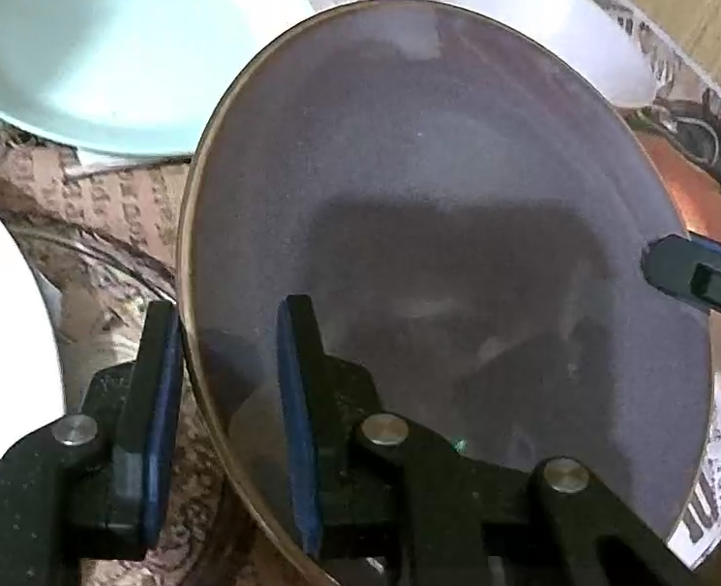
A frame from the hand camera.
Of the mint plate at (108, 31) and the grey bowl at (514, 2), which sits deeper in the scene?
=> That would be the grey bowl.
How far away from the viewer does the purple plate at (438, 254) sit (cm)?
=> It's 18.5cm away.
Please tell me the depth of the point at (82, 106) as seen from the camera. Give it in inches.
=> About 8.0in.
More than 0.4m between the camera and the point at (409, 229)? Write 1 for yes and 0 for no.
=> 0
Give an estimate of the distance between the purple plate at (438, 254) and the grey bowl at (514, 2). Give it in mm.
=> My estimate is 242mm.
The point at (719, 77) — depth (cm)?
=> Looks like 39.3cm.
